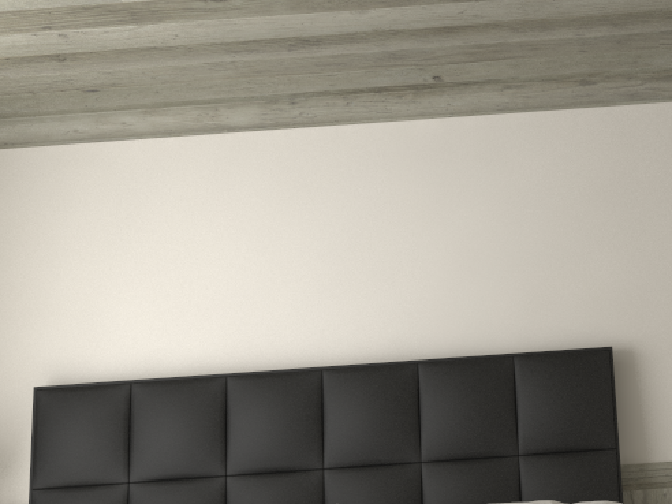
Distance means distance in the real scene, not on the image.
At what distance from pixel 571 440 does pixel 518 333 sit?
53cm

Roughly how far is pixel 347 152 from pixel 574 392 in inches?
57.5

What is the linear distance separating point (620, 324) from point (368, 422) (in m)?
1.12

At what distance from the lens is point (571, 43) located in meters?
4.64

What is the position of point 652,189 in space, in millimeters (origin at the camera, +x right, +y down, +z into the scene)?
(1342, -274, 4996)

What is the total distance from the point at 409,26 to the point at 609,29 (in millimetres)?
765

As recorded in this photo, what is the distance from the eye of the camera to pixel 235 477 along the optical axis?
199 inches

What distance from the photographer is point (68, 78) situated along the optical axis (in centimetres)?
508

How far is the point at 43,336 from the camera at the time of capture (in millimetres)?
5489

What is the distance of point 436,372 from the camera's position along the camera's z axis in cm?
496

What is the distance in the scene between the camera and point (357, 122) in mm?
5340

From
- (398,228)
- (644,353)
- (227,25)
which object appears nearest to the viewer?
(227,25)

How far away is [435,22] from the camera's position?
175 inches

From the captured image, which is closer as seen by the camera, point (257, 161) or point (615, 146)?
point (615, 146)

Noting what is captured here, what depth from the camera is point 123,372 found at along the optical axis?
212 inches

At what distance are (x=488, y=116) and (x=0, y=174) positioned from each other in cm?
214

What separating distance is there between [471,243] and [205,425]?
1324 mm

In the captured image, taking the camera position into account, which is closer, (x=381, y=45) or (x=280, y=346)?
(x=381, y=45)

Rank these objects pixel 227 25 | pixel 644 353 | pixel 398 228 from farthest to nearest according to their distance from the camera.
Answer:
pixel 398 228 → pixel 644 353 → pixel 227 25

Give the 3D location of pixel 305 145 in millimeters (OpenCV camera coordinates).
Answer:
(-124, -465, 5385)

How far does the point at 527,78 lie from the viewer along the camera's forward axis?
16.6 feet

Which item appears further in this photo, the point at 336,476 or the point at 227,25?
the point at 336,476

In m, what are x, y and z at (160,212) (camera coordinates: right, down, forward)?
(-0.74, -0.17, 5.48)
